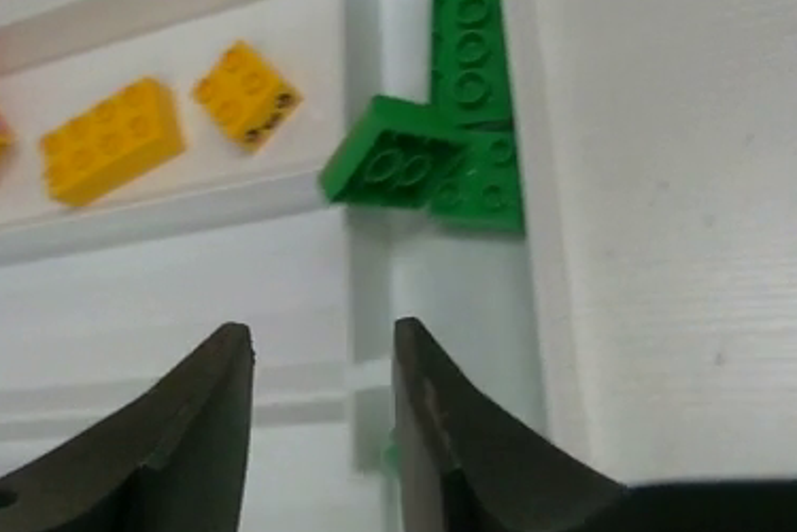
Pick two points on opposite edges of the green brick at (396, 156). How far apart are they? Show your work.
Actual size ≈ 3.7 cm
Endpoints: (363, 203), (431, 107)
Size in the image = √((431 − 363)² + (203 − 107)²) = 118 px
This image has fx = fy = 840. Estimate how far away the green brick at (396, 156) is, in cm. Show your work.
Distance from the camera = focal length × actual size / size in the image = 840 × 3.7 / 118 = 26.3 cm
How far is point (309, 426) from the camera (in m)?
0.306
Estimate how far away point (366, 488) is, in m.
0.291
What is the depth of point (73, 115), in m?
0.402
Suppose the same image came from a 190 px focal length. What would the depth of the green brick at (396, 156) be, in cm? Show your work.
Distance from the camera = focal length × actual size / size in the image = 190 × 3.7 / 118 = 6.0 cm
